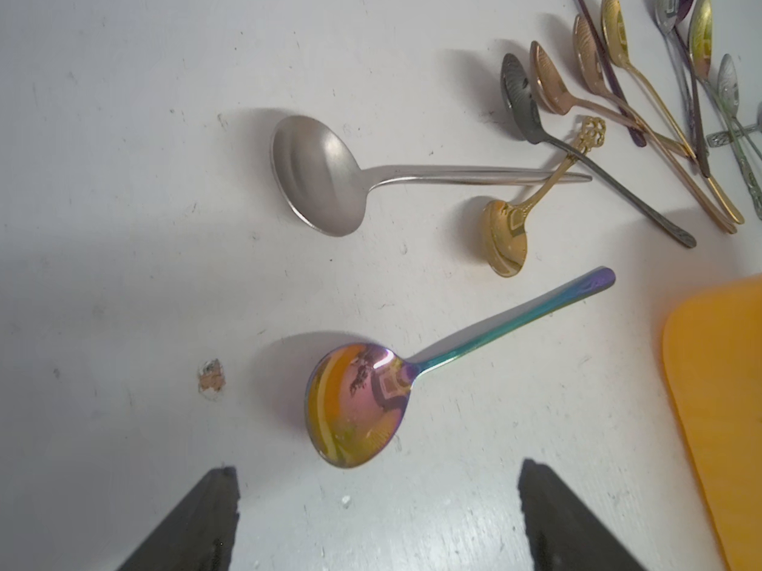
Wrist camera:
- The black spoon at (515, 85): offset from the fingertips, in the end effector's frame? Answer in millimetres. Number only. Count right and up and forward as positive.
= [96, 56, 192]
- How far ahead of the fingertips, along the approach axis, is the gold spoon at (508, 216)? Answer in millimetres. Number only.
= 134
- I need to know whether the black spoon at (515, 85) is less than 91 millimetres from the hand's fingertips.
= No.
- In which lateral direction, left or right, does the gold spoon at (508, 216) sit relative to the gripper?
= right
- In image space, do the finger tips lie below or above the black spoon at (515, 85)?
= Below.
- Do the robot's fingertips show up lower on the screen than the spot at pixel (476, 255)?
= Yes.
